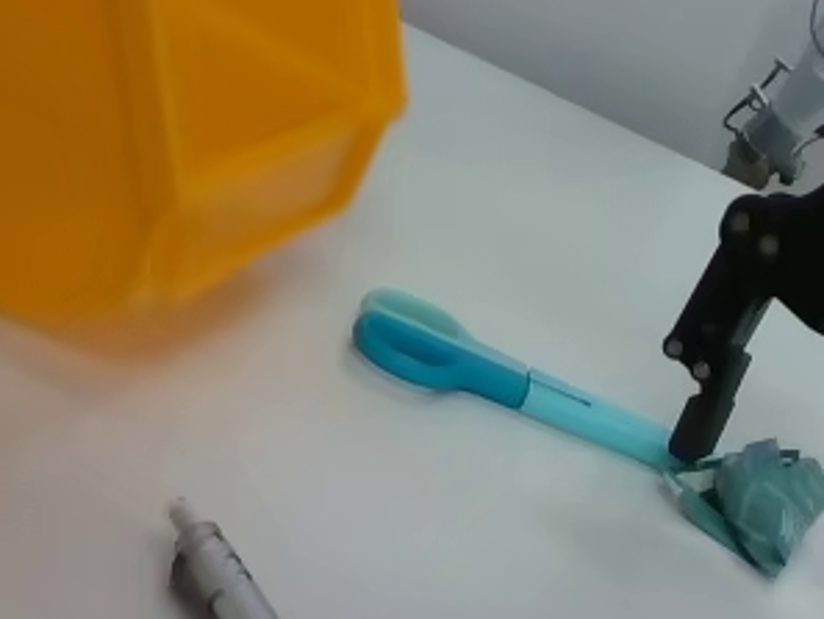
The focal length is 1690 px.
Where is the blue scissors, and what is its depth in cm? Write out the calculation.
Position in the image: (403, 334)
Endpoints: (357, 312), (675, 471)
Apparent size = √((675 − 357)² + (471 − 312)²) = 356 px
True size ≈ 10.3 cm
Depth = focal length × true size / apparent size = 1690 × 10.3 / 356 = 48.9 cm
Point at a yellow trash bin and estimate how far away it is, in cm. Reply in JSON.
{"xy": [90, 51], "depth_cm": 38.2}
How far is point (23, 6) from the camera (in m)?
0.386
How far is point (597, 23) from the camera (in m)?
0.822
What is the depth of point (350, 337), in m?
0.491
